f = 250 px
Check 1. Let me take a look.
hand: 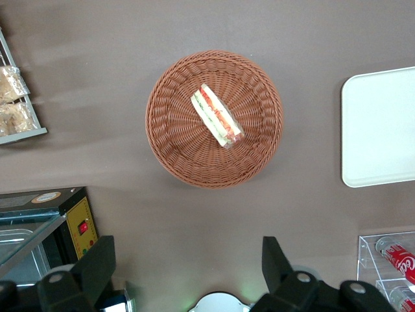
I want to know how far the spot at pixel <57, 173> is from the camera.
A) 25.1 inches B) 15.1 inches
A) 25.1 inches

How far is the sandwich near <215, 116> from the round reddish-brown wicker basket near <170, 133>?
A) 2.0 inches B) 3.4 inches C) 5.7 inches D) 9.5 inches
C) 5.7 inches

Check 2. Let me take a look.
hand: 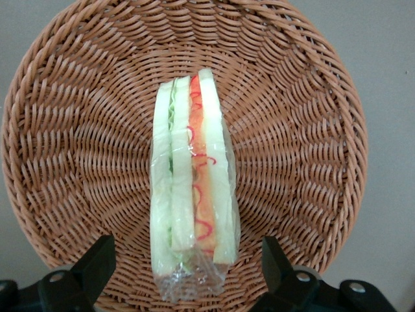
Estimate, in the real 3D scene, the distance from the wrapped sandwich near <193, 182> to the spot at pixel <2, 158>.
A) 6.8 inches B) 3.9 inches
A) 6.8 inches

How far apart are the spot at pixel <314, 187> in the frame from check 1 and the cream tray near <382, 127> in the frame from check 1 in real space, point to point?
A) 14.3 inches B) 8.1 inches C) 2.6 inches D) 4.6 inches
B) 8.1 inches

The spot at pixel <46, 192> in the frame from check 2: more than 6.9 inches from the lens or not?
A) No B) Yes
B) Yes

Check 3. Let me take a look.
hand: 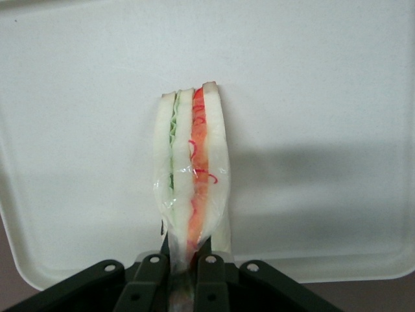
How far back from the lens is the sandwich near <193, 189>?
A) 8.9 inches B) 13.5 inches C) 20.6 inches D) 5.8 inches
D) 5.8 inches

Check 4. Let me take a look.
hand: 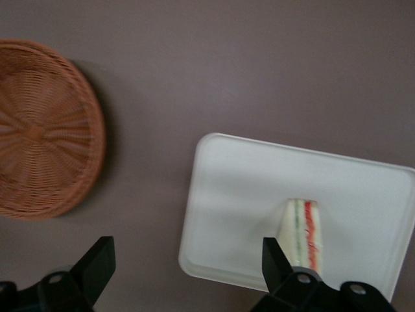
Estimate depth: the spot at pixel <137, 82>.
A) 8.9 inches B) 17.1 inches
B) 17.1 inches

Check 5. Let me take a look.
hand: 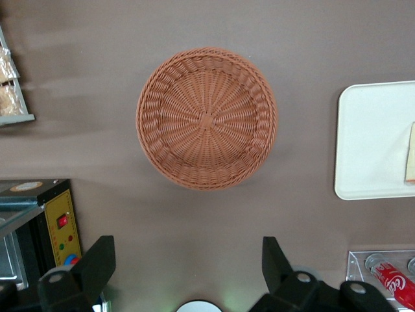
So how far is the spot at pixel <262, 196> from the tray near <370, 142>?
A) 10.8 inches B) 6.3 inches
A) 10.8 inches

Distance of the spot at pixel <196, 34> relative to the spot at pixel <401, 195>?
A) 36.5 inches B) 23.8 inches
B) 23.8 inches

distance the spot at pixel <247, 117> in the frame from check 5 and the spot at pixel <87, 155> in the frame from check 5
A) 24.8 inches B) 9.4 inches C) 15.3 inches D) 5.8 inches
C) 15.3 inches

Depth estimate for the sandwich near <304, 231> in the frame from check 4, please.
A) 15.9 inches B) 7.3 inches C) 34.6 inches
A) 15.9 inches

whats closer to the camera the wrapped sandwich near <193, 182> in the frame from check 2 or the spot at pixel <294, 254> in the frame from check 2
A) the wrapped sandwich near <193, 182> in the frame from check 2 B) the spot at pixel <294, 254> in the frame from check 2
A) the wrapped sandwich near <193, 182> in the frame from check 2

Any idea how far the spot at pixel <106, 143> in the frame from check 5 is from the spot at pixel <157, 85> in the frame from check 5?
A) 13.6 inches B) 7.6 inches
B) 7.6 inches

